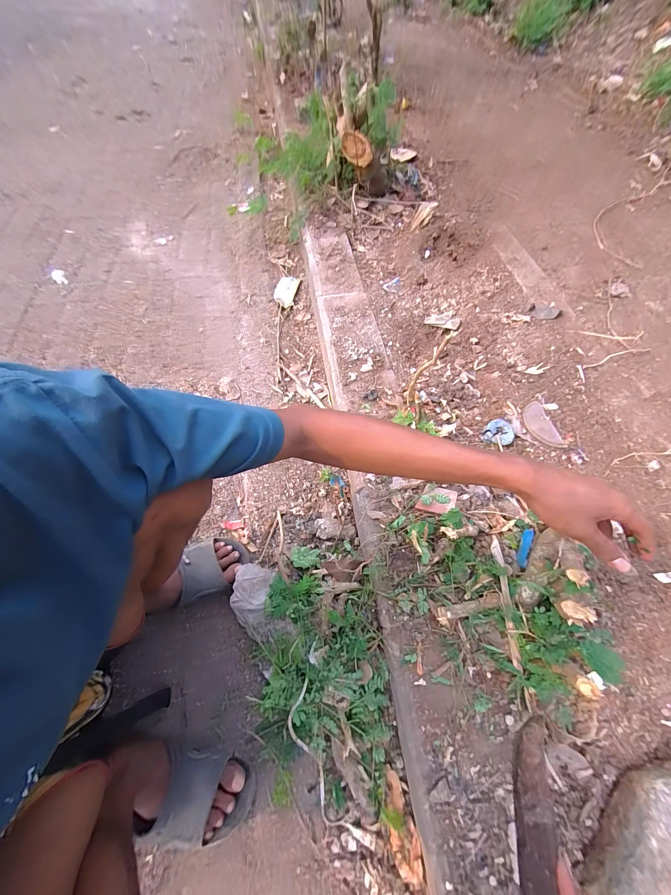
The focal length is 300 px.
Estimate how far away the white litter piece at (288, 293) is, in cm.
103.9
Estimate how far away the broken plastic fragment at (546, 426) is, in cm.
64.9
